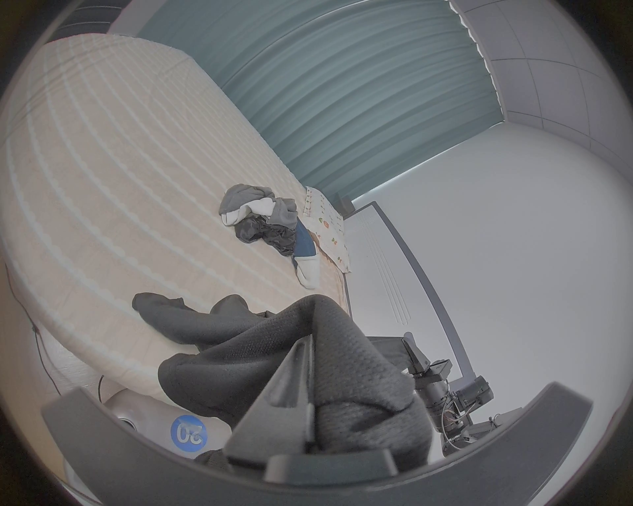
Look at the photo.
Input: Of pixel column 426, row 191 and pixel column 281, row 265, which one is farther from the camera? Answer in a sentence.
Output: Pixel column 426, row 191 lies farther out.
Input: Find the distance between pixel column 408, row 192 and the camera. Measure in cm. Tell me briefly.
Output: 130.9 centimeters from the camera.
Input: Find which of pixel column 423, row 139 and pixel column 213, row 246 lies farther from the camera. Answer in a sentence.
Output: That's pixel column 423, row 139.
Input: Of pixel column 424, row 157 and pixel column 278, row 168, is the latter farther from the camera?
Output: No
